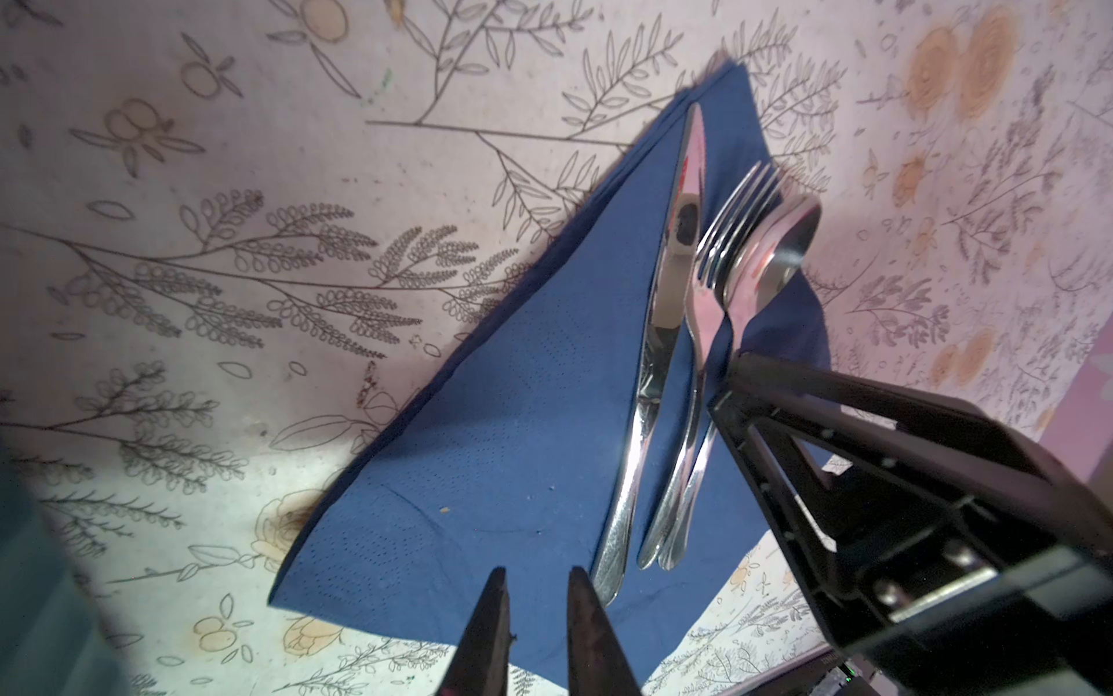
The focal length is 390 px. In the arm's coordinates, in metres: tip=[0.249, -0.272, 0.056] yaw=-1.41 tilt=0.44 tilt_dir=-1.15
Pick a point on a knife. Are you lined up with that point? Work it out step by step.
Knife: at (682, 223)
Where the gripper would land: (482, 481)
Offset right in the picture: about 0.072 m
Offset up in the picture: about 0.076 m
Picture right, in the arm's axes = (cos(yaw), sin(yaw)) = (cos(-1.41), sin(-1.41)) = (0.160, -0.987)
Picture up, in the arm's axes = (-sin(yaw), cos(yaw)) = (0.987, 0.160)
Move = offset right * picture right + offset up * picture up = 0.072 * (0.160, -0.987) + 0.076 * (0.987, 0.160) = (0.087, -0.059) m
New position = tip + move = (0.249, -0.272) + (0.087, -0.059) = (0.336, -0.331) m
Distance to move = sqrt(0.087^2 + (-0.059)^2) = 0.105 m
Lined up (within 0.02 m)? 0.105 >= 0.02, so no
